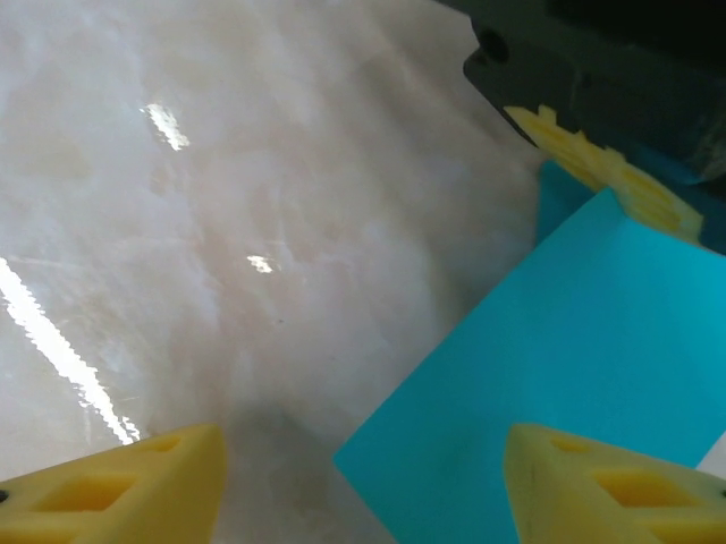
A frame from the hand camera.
Taking depth into account, what's the distance between the spot at pixel 399,442 and the sheet seen at 545,373 in centimeters?
about 4.3 cm
The spot at pixel 585,353 — depth in centimeters?
about 12.0 cm
Give the depth of the sheet seen at 545,373 relative to the camera. Answer in centimeters.
about 11.8 cm
